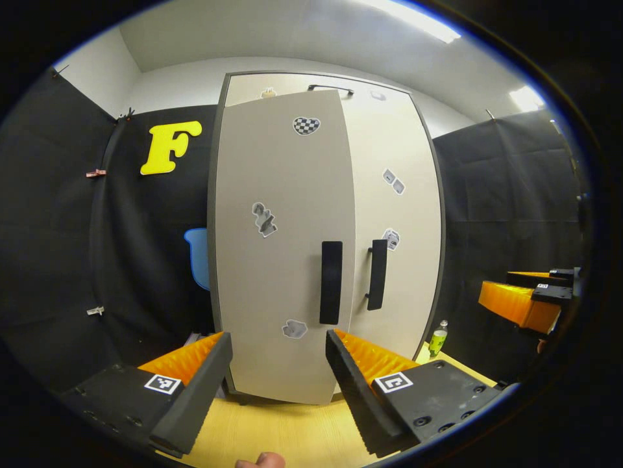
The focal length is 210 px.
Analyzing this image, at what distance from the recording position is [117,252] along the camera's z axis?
61.4cm

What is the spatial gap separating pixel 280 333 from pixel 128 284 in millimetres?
808

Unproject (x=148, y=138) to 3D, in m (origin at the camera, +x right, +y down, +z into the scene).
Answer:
(-0.774, -0.551, 0.683)

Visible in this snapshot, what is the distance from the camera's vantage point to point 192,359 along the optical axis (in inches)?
3.42

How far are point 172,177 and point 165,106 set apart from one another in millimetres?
560

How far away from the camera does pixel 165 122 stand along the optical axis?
71.9cm

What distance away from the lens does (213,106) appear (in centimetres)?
82.2

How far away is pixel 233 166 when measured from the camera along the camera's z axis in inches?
14.09

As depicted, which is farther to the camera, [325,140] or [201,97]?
[201,97]

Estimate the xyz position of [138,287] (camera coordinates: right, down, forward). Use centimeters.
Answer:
(-76.3, 28.0, 66.2)

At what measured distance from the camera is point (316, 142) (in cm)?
33.2

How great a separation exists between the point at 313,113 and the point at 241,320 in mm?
471

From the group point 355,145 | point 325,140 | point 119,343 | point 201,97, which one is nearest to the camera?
point 325,140

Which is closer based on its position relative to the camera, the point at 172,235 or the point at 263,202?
the point at 263,202

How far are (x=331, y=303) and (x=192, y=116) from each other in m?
1.14

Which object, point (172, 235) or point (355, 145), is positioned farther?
point (172, 235)

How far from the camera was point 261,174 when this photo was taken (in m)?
0.35

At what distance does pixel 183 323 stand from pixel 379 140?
3.578ft

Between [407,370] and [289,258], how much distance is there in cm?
28.3

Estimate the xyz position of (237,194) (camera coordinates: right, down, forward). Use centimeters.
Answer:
(-13.3, -8.4, 35.6)

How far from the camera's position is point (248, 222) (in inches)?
13.90

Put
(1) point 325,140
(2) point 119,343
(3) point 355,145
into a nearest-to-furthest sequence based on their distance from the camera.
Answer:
1. (1) point 325,140
2. (3) point 355,145
3. (2) point 119,343

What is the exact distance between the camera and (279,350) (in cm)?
34.2
